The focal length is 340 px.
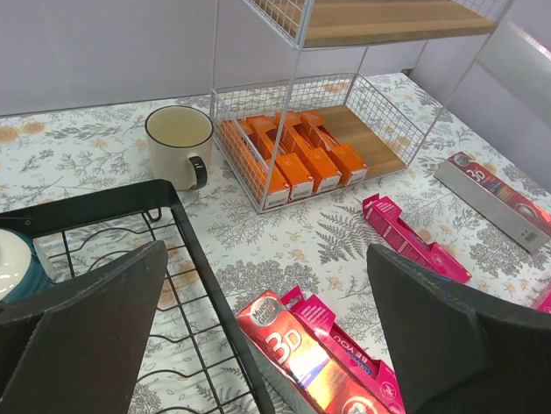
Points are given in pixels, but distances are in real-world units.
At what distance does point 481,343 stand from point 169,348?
337 mm

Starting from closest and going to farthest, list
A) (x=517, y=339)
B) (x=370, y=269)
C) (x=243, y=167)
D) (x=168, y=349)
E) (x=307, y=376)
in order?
1. (x=517, y=339)
2. (x=370, y=269)
3. (x=307, y=376)
4. (x=168, y=349)
5. (x=243, y=167)

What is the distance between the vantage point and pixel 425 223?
54.5 centimetres

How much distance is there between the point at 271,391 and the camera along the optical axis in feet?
1.114

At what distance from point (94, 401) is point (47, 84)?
0.602 metres

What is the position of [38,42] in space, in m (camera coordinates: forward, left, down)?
(0.493, 0.348, -0.241)

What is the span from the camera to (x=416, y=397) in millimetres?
102

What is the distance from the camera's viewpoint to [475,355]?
7.3cm

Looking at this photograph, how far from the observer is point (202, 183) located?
43.9 cm

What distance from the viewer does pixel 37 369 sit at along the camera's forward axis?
6.7cm

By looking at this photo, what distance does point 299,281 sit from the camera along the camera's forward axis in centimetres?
43.3

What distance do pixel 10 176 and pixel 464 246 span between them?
0.661 meters

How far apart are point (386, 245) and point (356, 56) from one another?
0.506 metres

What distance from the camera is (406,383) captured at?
0.355 ft

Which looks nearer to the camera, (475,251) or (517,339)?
(517,339)

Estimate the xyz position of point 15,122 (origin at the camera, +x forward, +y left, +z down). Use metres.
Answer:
(0.516, 0.401, -0.130)

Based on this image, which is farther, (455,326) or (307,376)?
(307,376)

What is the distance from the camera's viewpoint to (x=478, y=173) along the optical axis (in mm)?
594

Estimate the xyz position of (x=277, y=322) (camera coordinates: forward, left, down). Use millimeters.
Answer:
(350, -2, 118)

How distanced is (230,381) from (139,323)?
25.6 cm

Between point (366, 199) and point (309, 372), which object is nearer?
point (309, 372)

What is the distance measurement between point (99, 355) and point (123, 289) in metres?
0.020

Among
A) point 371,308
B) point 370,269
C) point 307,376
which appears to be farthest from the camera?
point 371,308
